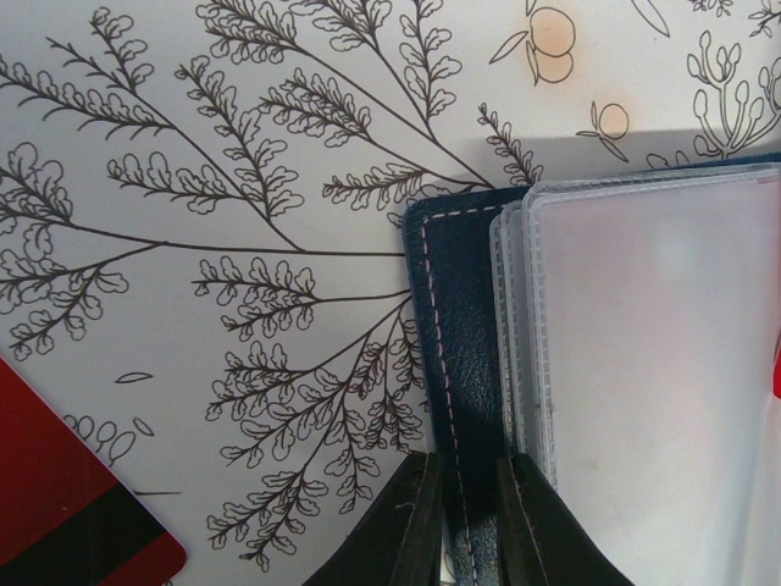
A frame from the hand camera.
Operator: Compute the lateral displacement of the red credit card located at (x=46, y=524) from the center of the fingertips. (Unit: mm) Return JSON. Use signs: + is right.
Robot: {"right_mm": -64}
